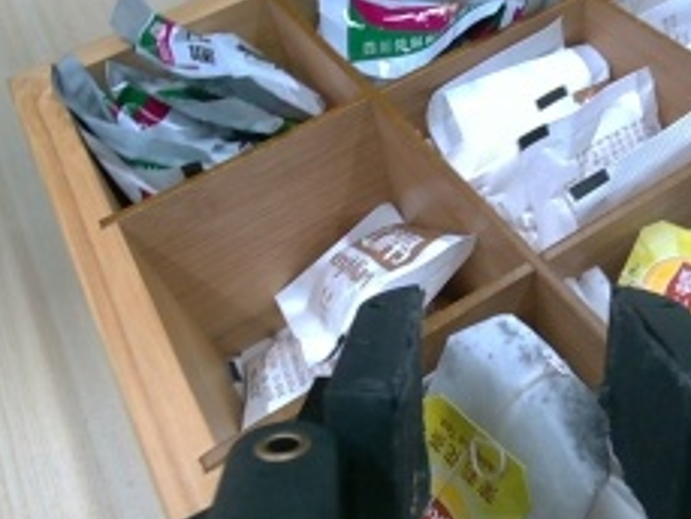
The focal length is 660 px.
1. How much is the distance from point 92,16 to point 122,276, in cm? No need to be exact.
29 centimetres
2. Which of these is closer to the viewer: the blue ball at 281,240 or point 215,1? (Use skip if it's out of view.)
skip
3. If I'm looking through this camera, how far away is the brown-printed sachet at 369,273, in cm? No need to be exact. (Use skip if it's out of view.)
16 centimetres
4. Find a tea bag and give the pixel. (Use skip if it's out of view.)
529,463
